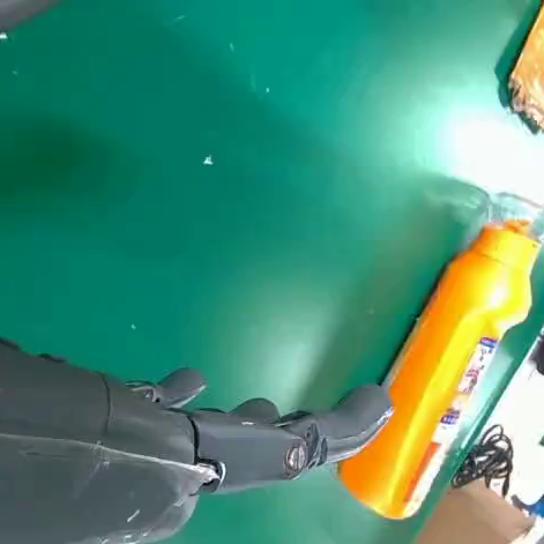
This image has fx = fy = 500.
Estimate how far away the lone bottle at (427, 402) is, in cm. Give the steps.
Real size ≈ 28.4 cm
Edge pixels: (370, 509), (526, 218)
Apparent size = sqrt((526 - 370)^2 + (509 - 218)^2) = 330 px
Depth = focal length * real size / apparent size = 500 * 28.4 / 330 = 43.0 cm
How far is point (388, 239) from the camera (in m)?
0.380
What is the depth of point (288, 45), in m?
0.246
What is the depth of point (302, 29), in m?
0.248
